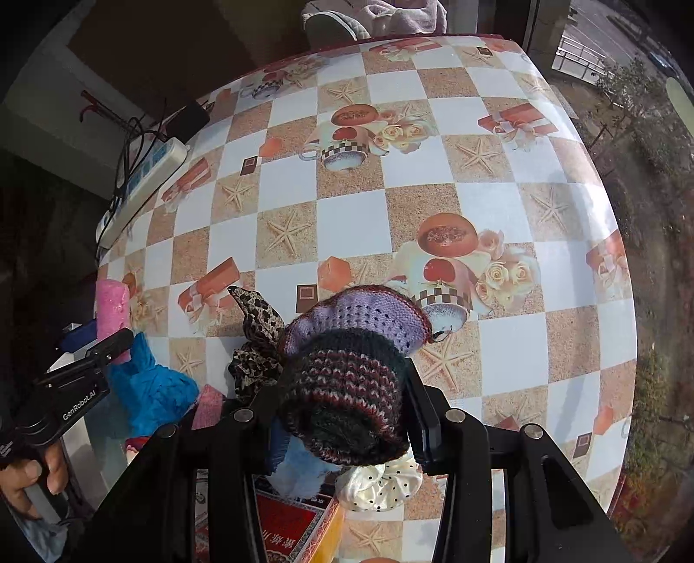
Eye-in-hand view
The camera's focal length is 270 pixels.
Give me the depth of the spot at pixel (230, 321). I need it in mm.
It's roughly 248mm from the lens.
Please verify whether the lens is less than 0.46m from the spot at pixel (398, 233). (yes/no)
Yes
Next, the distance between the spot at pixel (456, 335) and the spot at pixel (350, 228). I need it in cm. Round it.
About 13cm apart.
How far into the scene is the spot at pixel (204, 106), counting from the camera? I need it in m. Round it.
It's 0.32m away.
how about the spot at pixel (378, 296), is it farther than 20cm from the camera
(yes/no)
No
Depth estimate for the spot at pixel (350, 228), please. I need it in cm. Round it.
Roughly 23cm.
